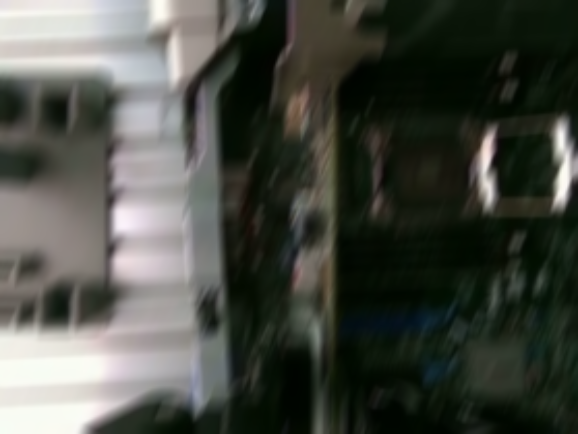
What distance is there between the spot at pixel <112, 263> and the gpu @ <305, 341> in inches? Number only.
11.9

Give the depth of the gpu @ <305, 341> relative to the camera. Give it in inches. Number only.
5.7

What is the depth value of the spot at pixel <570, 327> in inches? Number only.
16.1

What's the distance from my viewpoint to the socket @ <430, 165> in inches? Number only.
15.5

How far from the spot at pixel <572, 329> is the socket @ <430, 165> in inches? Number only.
6.9

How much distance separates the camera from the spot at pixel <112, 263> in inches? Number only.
16.1

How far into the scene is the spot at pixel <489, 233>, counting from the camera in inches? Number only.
15.7

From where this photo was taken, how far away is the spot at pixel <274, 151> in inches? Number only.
15.4

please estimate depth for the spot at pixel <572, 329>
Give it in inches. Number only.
16.1

